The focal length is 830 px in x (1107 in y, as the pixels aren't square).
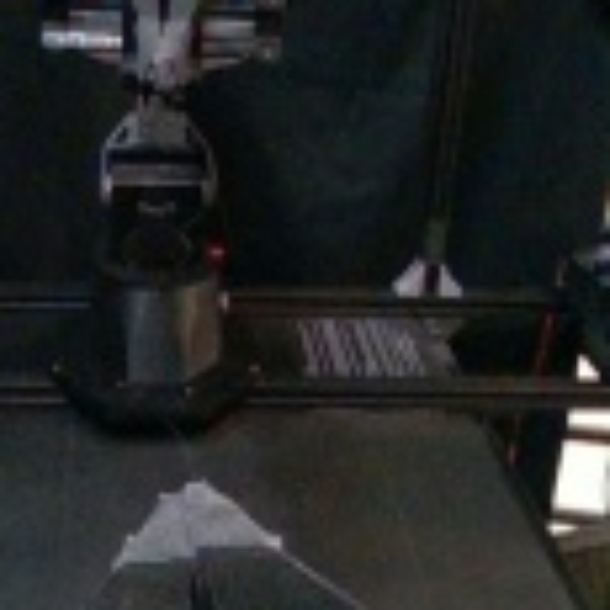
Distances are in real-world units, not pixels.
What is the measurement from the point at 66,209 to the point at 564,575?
2.021ft

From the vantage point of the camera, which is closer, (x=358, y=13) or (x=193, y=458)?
(x=193, y=458)

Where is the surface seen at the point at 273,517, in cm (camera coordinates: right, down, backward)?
(-2.6, 12.7, -66.0)

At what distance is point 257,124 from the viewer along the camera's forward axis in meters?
0.98

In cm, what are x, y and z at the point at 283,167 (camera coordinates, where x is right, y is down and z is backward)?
(-2.8, -12.0, -99.9)

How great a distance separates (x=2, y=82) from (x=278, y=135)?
318 millimetres

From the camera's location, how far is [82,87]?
93.0cm

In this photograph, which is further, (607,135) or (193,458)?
(607,135)

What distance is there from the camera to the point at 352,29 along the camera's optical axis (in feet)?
3.18

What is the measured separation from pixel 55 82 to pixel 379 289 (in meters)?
0.43

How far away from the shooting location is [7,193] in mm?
947

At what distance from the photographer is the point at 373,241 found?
3.413ft

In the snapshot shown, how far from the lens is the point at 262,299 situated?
0.95 metres

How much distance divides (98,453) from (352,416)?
0.24 metres

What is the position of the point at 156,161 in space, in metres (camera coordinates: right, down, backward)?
(-0.130, -0.093, -0.724)

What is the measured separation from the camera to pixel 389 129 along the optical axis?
3.304ft

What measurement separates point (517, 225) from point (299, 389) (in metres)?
0.38

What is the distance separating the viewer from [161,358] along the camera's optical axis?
2.406ft

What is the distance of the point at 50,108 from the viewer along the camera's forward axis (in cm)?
93.0

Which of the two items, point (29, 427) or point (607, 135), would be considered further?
point (607, 135)

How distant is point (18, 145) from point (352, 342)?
41.5 cm
